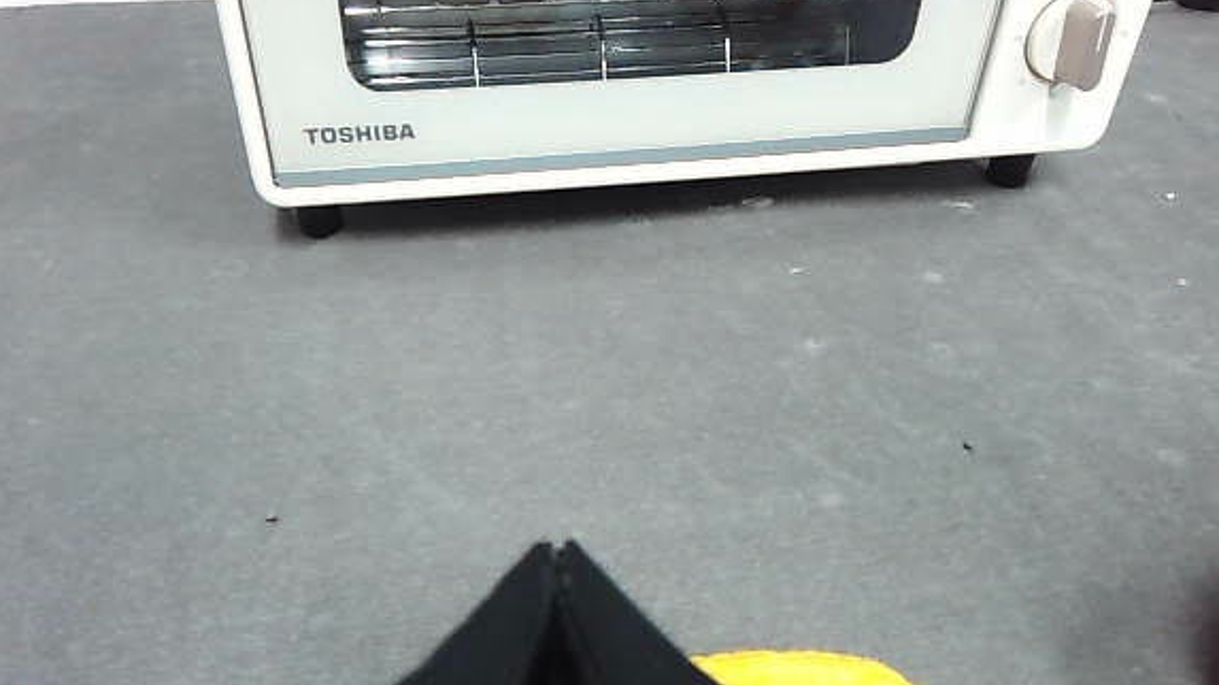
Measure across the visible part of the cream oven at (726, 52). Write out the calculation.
Physical size ≈ 35.8 cm
Opposite edges: (228, 52), (1132, 52)
Apparent size = 1132 − 228 = 904 px
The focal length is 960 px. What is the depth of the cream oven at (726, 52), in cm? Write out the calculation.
Depth = focal length × physical size / apparent size = 960 × 35.8 / 904 = 38.0 cm
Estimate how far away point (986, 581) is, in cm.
26.9
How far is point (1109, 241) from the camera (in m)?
0.418
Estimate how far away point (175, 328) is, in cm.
36.6
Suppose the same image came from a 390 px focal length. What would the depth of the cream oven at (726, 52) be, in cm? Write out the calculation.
Depth = focal length × physical size / apparent size = 390 × 35.8 / 904 = 15.4 cm
